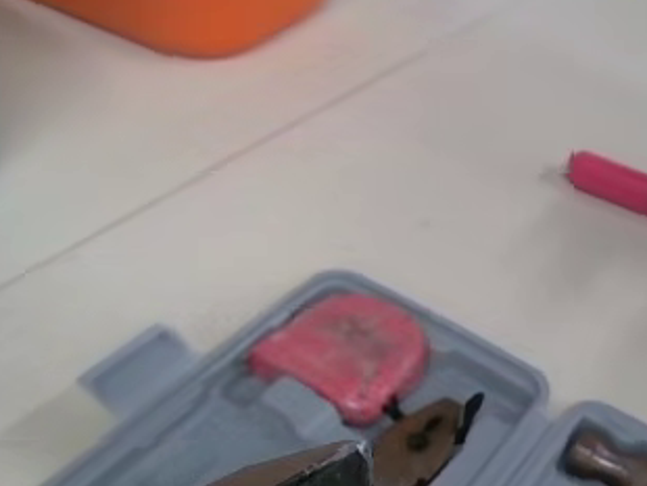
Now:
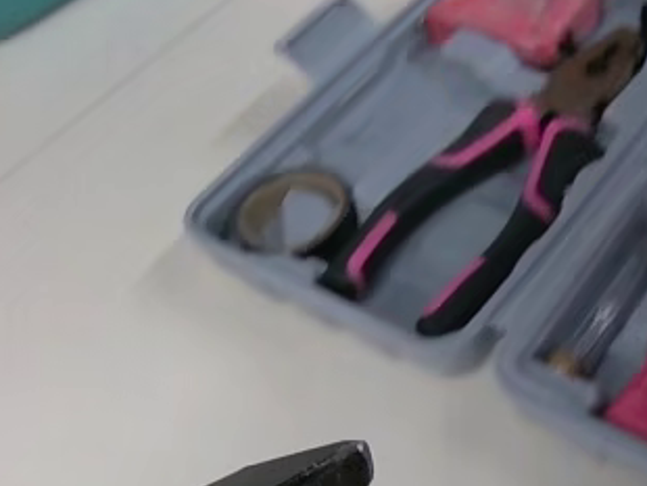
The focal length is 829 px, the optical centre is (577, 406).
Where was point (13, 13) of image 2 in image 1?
out of view
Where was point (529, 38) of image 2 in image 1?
[354, 400]
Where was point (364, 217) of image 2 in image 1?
out of view
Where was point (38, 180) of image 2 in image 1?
out of view
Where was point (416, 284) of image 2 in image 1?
out of view
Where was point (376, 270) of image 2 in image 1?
out of view
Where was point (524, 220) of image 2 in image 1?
out of view
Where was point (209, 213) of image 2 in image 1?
out of view
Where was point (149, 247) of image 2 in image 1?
out of view
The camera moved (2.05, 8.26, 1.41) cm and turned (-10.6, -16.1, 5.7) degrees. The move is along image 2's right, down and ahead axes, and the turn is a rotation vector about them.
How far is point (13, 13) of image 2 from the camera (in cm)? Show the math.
Same point in image 1: out of view, so can't triangulate
Depth by eye ≈ 37.2 cm
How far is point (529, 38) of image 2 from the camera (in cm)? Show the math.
Same point in image 1: (354, 400)
Lens distortion: small
Corrected for the turn = (354, 400) rotated by (10.6, 16.1, -5.7) degrees = (584, 257)
Parallax in y = 257 - 38 = 219 px
Pixels from centre = 257 - 406 = -149 px
Depth = (focal length * move down - pixels from centre * move ahead) / parallax = (829 * 8.26 - (-149) * 1.41) / 219 = (6847.54 - (-210.09)) / 219 = 7057.63 / 219 = 32.2 cm
